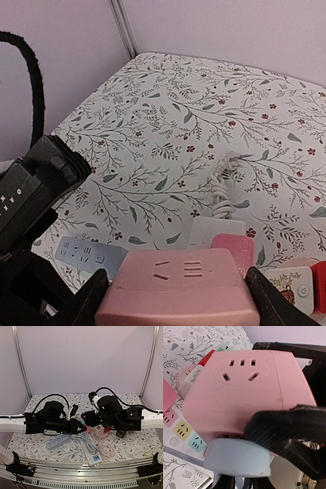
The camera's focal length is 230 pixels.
In this photo, of the pink cube socket at x=183, y=288 and the spot at pixel x=137, y=118, the more distant one is the spot at pixel x=137, y=118.
Comparing the spot at pixel x=303, y=185 with the spot at pixel x=2, y=16, the object at greater depth is the spot at pixel x=2, y=16.
From the viewpoint of this photo, the spot at pixel x=217, y=177 is 379 mm away.
The distance between the lens and the spot at pixel x=105, y=21 is 652 mm.
Of the spot at pixel x=18, y=65 and the spot at pixel x=239, y=230, the camera is farther from the spot at pixel x=18, y=65.
